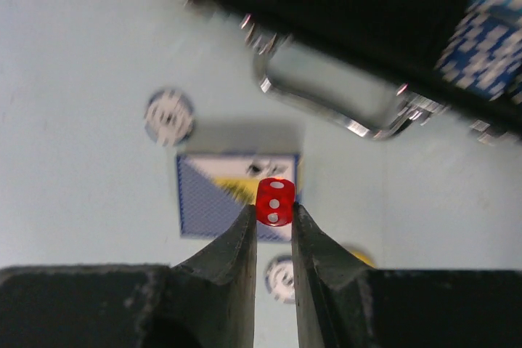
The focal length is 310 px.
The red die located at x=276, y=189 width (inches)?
That'd be about 0.6 inches.
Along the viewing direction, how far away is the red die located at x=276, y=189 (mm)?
143 millimeters or so.
